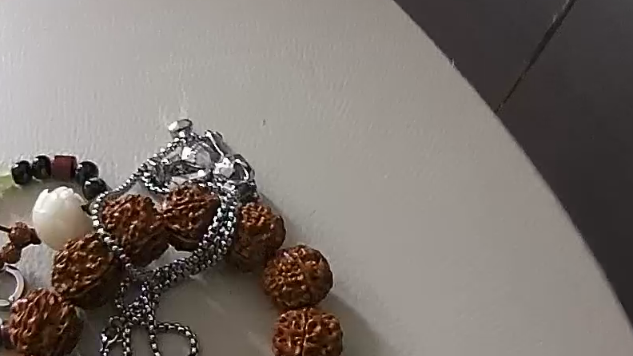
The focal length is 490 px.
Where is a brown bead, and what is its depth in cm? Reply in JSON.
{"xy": [308, 337], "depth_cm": 12.2}
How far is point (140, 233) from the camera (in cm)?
12.3
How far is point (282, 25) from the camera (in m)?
0.198
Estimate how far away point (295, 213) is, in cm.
15.5
